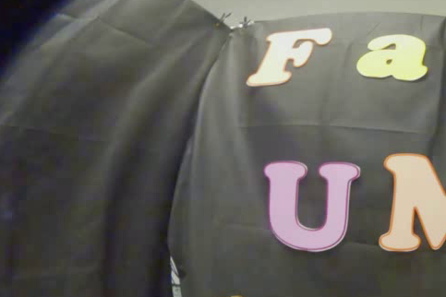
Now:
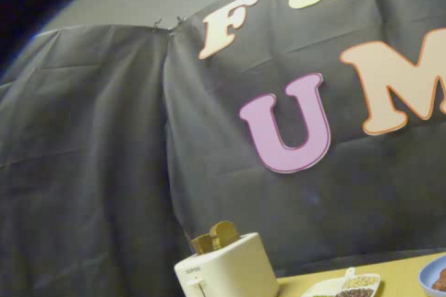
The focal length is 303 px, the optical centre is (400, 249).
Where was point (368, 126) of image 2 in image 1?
[384, 241]
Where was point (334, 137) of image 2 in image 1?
[348, 235]
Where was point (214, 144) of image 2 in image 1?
[231, 190]
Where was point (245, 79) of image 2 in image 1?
[283, 133]
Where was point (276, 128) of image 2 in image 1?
[296, 202]
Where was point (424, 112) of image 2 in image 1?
[436, 242]
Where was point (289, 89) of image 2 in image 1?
[323, 170]
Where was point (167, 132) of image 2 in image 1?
[187, 151]
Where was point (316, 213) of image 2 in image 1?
[307, 295]
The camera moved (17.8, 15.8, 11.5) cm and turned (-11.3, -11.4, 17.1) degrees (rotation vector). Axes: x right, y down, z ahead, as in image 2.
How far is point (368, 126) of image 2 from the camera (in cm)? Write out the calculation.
Same point in image 1: (384, 241)
Lens distortion: too large to triangulate
Depth by eye ≈ 77.8 cm
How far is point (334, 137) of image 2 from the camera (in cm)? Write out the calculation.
Same point in image 1: (348, 235)
Lens distortion: too large to triangulate
Depth by eye ≈ 80.1 cm
